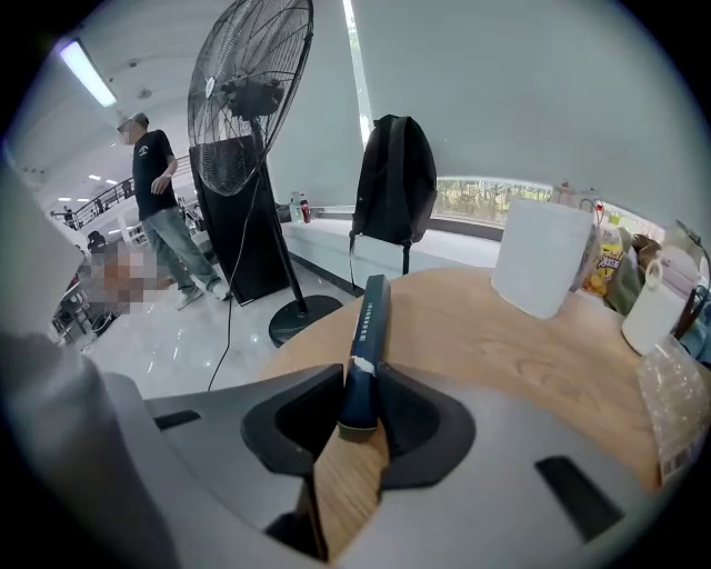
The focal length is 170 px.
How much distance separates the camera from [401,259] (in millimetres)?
595

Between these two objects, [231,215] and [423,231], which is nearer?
[423,231]

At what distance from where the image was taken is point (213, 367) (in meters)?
0.599

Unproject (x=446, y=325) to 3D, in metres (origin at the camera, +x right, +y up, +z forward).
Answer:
(0.093, -0.043, 0.166)

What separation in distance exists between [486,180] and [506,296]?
51.0cm

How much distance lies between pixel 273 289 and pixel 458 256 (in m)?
1.149

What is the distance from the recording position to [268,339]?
0.755 metres

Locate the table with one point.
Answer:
[501, 332]

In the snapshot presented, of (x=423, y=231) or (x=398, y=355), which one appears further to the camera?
(x=423, y=231)

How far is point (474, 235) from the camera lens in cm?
59.0

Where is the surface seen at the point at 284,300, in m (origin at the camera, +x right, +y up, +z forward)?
(-0.488, -0.105, 1.046)

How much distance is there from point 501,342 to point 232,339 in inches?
41.91

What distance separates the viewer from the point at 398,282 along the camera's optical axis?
25.2 cm

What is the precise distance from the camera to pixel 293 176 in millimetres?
1298

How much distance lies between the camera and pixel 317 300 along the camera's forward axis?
0.937m

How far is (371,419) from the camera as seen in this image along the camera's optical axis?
0.305 ft

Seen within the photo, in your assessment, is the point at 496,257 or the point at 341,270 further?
the point at 341,270

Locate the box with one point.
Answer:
(366, 323)

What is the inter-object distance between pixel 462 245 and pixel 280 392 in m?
0.640
